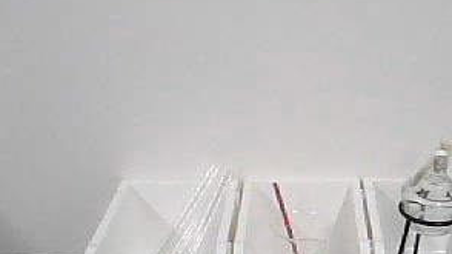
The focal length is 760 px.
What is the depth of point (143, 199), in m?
1.000
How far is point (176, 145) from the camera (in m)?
0.987
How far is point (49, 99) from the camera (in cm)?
96.4
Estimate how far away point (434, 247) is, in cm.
104.1
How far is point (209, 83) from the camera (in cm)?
95.5
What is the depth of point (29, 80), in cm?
95.6
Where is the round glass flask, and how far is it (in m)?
(434, 202), 0.915 m
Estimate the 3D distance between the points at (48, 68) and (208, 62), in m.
0.201
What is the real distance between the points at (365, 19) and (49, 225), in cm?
50.8
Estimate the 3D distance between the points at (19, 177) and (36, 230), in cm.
7.8
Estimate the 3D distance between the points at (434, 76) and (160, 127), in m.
0.356
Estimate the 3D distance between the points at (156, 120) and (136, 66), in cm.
7.3
